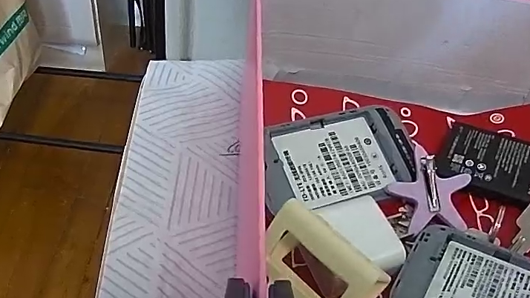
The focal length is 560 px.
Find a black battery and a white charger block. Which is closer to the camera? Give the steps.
Black battery: pixel (495, 159), depth ≈ 30.9 cm
White charger block: pixel (369, 230), depth ≈ 26.6 cm
Depths: 26.6 < 30.9
Answer: white charger block
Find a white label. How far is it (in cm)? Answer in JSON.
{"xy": [491, 293], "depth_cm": 23.8}
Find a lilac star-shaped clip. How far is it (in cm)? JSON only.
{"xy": [432, 189], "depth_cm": 28.8}
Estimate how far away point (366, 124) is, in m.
0.32
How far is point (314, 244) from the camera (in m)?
0.23
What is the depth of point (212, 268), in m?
0.26
